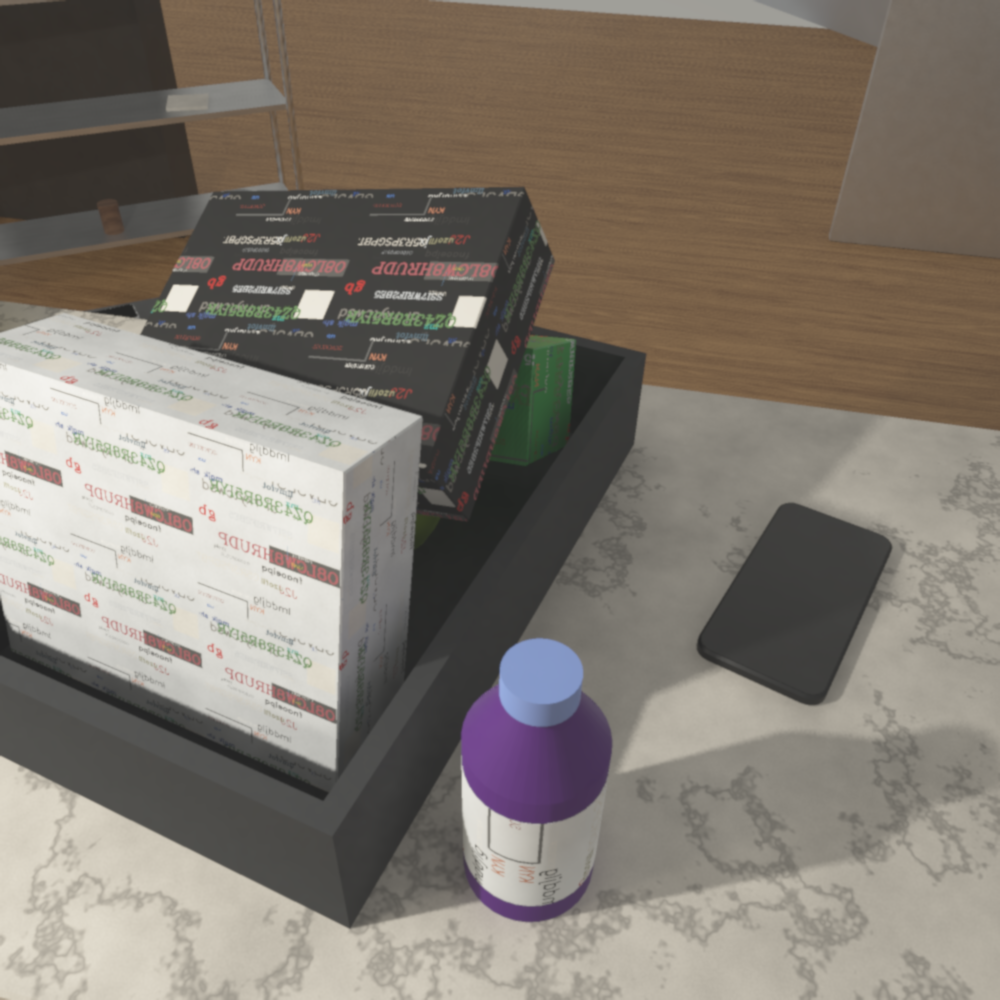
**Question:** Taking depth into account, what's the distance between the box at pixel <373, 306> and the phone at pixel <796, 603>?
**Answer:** 28.9 centimeters

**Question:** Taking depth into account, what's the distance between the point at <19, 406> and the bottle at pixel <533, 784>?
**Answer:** 27.2 centimeters

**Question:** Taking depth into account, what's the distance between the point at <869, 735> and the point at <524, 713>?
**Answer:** 23.6 centimeters

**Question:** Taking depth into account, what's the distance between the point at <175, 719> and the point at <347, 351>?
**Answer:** 20.0 centimeters

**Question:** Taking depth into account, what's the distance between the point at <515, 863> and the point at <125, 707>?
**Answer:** 22.9 centimeters

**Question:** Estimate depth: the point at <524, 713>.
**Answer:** 33.0 centimeters

